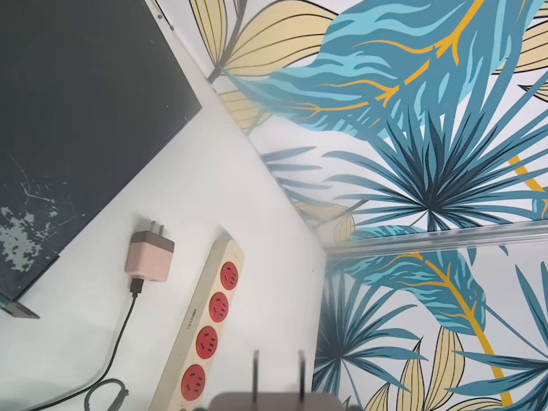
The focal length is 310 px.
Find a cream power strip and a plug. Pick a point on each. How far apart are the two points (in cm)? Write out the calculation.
Cream power strip: at (198, 340), depth ≈ 36.9 cm
Plug: at (150, 255), depth ≈ 32.5 cm
Offset across the image ≈ 10.6 cm
Depth offset = 36.9 - 32.5 = 4.4 cm
Distance = sqrt(offset across the image^2 + depth offset^2) = sqrt(10.6^2 + 4.4^2) = 11.5 cm
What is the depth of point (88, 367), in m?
0.286
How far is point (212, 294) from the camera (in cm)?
39.9
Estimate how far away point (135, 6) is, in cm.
31.0
